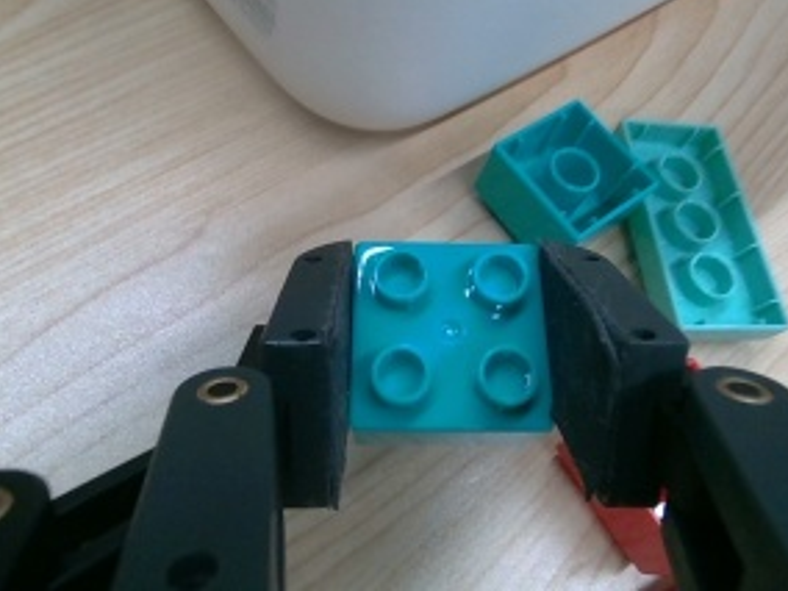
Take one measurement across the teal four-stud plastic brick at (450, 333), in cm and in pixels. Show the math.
Real size ≈ 3.3 cm
Opposite edges: (450, 245), (450, 431)
Size in the image = 431 - 245 = 186 px
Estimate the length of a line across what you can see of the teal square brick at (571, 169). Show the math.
Real size ≈ 3.7 cm
Opposite edges: (505, 227), (614, 133)
Size in the image = sqrt((614 - 505)^2 + (227 - 133)^2) = 144 px
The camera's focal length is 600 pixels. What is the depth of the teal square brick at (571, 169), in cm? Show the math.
Depth = focal length * real size / size in the image = 600 * 3.7 / 144 = 15.4 cm
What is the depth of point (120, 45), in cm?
17.0
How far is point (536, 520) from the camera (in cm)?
13.3
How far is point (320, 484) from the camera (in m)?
0.078
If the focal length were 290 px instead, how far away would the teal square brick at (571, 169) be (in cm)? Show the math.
Depth = focal length * real size / size in the image = 290 * 3.7 / 144 = 7.5 cm
